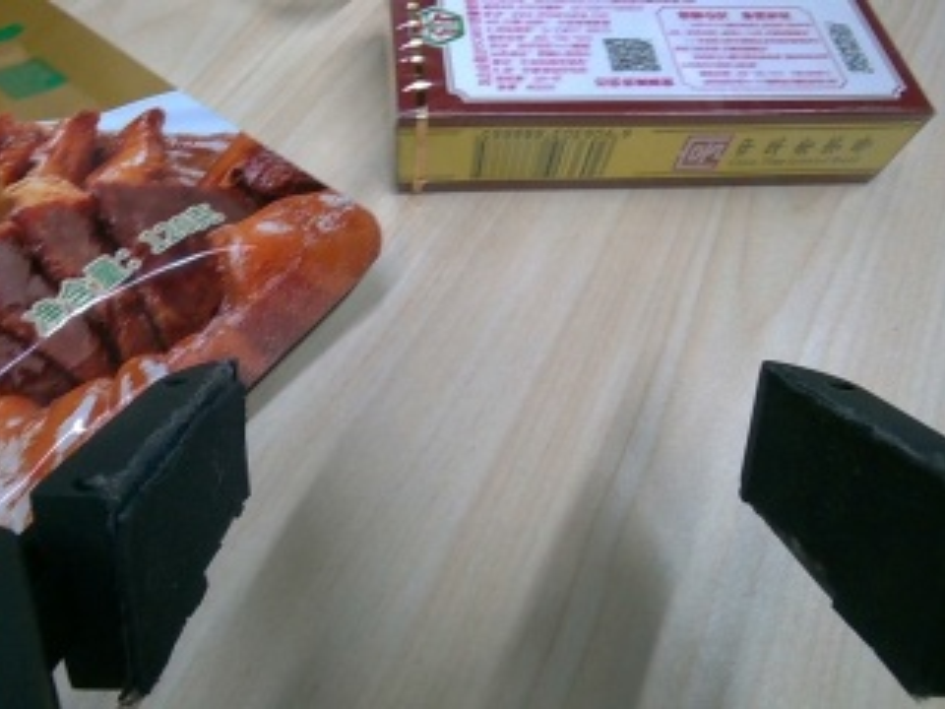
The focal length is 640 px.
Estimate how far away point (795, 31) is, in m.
0.15
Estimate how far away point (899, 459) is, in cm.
6.7
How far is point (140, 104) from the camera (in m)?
0.15
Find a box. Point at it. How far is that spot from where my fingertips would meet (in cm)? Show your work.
Where the fingertips would meet: at (498, 391), depth ≈ 11.2 cm
Box: at (562, 93), depth ≈ 13.6 cm
Ahead = object depth - fingertip depth = 13.6 - 11.2 = 2.4 cm
Right of the fingertips ≈ 1.6 cm
Down from the fingertips ≈ -6.2 cm
Total distance = sqrt(ahead^2 + right^2 + down^2) = sqrt(2.4^2 + 1.6^2 + (-6.2)^2) = 6.8 cm
